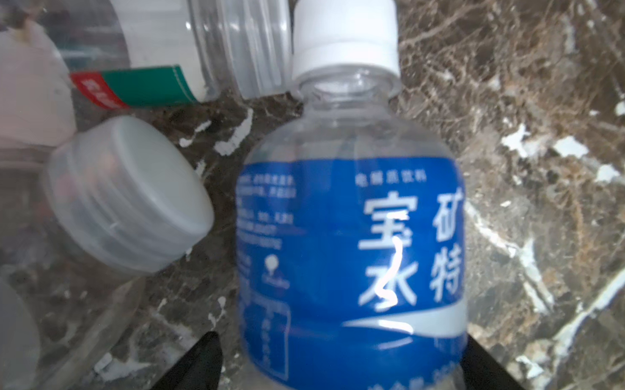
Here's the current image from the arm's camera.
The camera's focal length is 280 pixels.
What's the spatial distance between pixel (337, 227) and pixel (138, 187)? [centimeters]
approx 5 cm
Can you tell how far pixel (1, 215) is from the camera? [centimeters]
About 7 cm from the camera.
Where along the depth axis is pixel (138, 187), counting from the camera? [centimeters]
Around 7 cm.
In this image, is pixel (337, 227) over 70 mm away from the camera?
nope
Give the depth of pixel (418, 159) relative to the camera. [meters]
Approximately 0.06 m.
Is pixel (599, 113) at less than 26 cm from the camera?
yep
